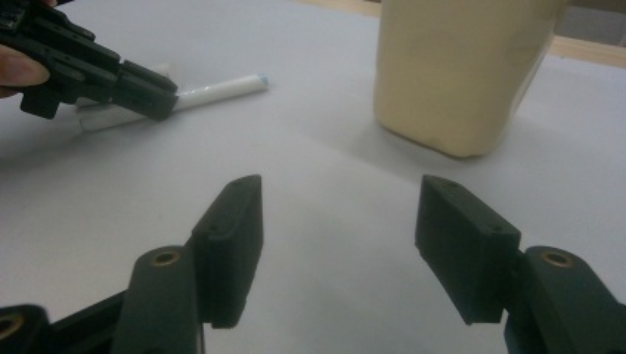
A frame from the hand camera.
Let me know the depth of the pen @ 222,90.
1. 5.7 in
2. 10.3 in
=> 2
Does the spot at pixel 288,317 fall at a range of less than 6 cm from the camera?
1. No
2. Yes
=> 1
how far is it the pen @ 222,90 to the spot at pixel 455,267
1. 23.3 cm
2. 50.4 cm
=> 1
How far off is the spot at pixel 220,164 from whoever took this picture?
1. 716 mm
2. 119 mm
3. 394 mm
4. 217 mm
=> 4
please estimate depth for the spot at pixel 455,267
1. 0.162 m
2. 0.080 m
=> 2
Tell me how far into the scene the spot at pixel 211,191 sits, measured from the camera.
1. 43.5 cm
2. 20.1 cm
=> 2
